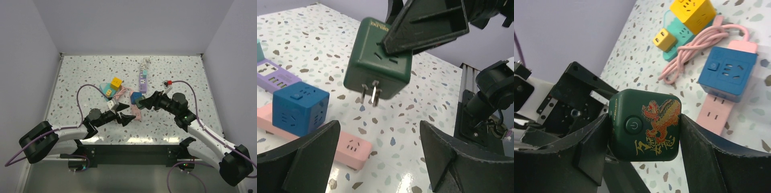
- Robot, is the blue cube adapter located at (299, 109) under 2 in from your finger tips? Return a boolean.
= false
